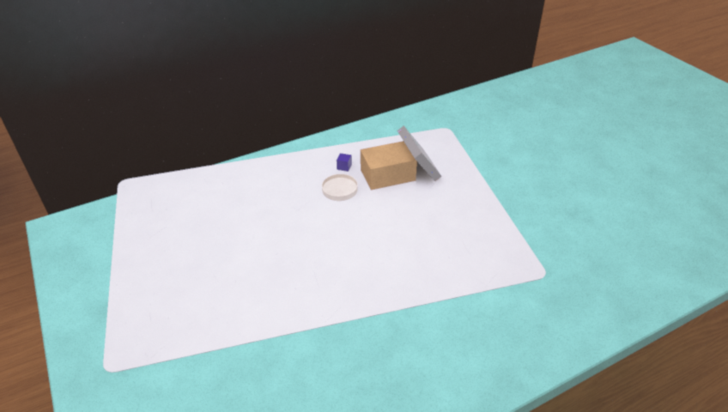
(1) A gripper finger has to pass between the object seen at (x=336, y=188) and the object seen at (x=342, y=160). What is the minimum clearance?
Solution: Roughly 2.1 centimetres
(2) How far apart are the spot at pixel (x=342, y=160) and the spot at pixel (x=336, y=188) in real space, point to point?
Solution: Roughly 5.7 centimetres
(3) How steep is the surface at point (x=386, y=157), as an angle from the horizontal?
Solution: Roughly 0 degrees
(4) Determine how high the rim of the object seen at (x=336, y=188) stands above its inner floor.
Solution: Roughly 0.8 centimetres
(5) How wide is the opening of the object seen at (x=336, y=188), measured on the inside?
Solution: Roughly 6.0 centimetres
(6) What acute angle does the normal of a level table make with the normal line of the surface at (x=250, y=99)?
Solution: Roughly 90 degrees
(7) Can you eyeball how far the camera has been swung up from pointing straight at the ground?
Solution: Roughly 49 degrees
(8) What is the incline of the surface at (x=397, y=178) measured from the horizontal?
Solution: Roughly 90 degrees
